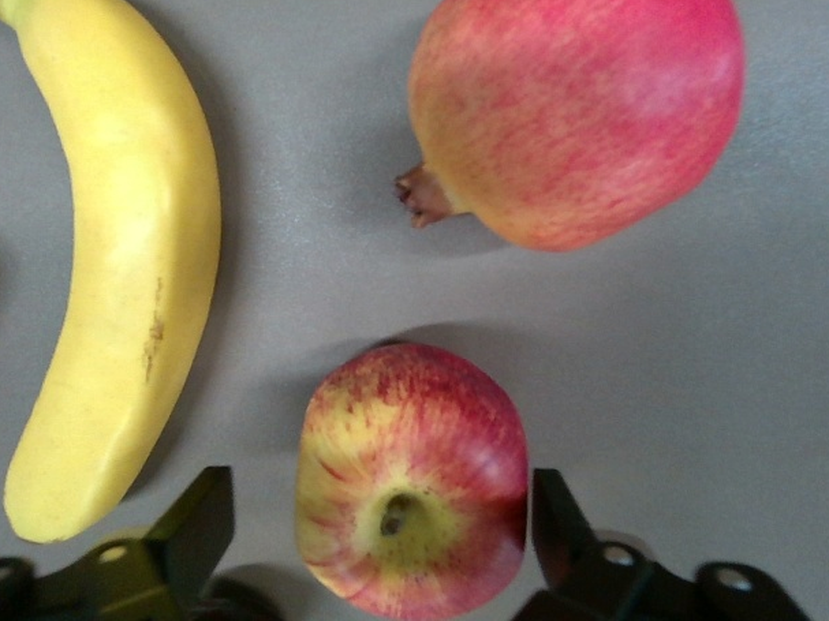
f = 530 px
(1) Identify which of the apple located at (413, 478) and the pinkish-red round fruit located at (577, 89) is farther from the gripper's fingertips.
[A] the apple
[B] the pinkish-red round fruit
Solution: [B]
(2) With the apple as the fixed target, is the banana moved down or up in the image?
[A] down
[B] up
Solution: [A]
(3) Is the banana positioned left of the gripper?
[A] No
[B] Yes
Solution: [B]
